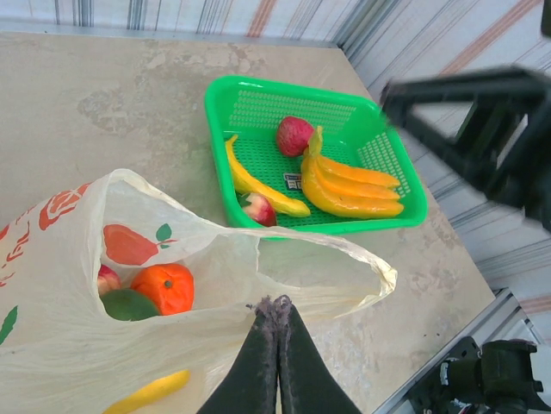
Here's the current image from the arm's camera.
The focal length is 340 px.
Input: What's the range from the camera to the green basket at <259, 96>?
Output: 53.9 centimetres
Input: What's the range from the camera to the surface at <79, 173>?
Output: 43.8 centimetres
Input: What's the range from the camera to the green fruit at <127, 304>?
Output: 31.7 centimetres
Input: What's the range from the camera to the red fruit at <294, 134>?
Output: 56.9 centimetres
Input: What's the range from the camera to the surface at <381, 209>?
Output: 56.2 centimetres
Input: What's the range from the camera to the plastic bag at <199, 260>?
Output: 40.2 centimetres
